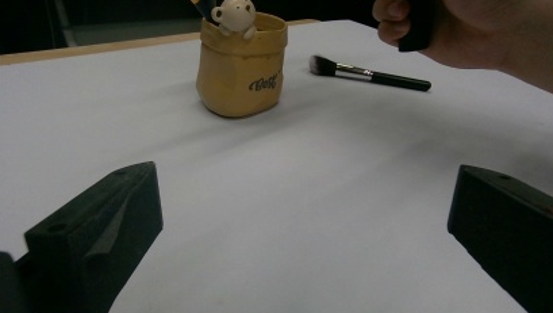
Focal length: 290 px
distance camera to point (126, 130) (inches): 9.6
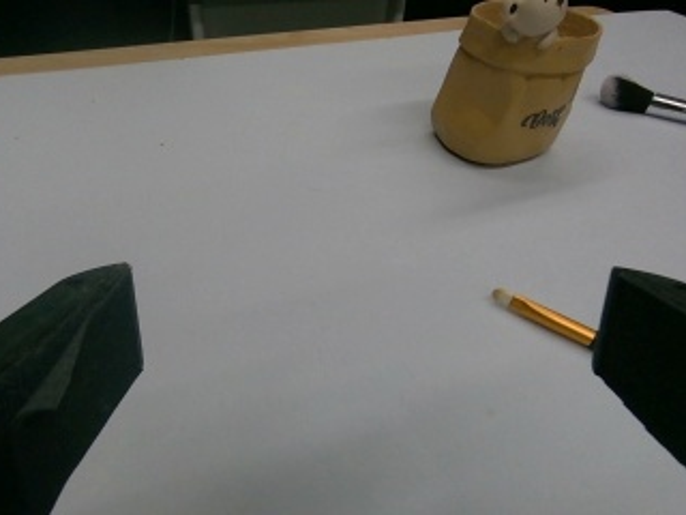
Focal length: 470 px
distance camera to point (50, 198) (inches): 9.4
